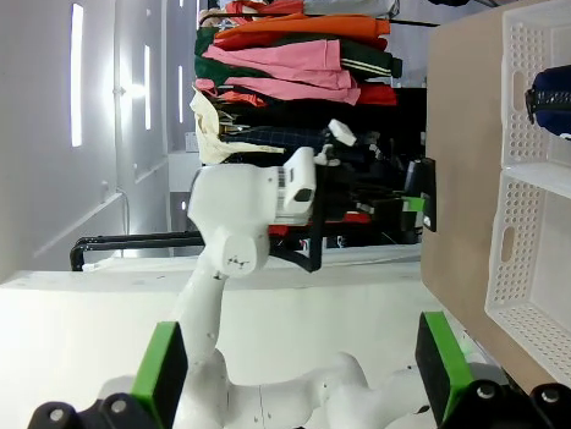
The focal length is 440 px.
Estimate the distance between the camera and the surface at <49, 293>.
1.80 meters
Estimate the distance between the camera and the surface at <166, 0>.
4.99 meters
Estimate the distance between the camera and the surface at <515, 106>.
0.52 meters
